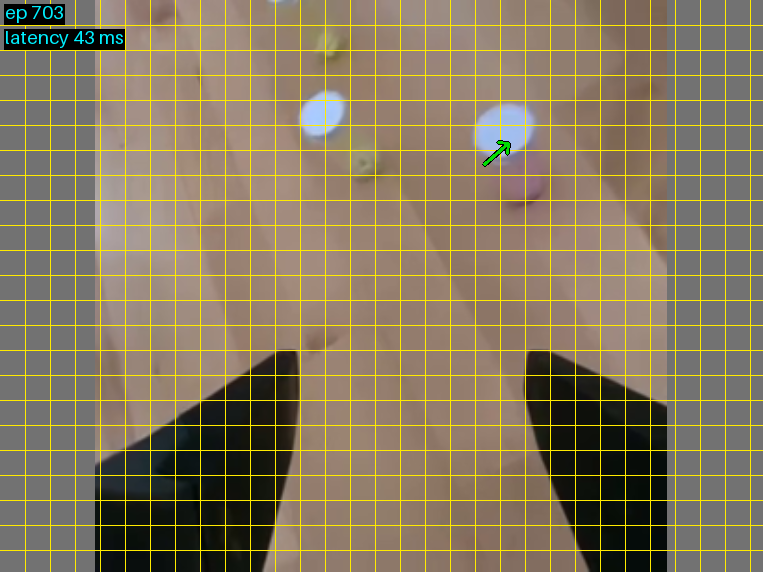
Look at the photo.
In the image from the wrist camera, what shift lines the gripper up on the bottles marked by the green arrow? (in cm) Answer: Right: 5.3 cm / up: 3.5 cm.
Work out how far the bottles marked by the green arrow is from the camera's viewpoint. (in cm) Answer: 22.4 cm.
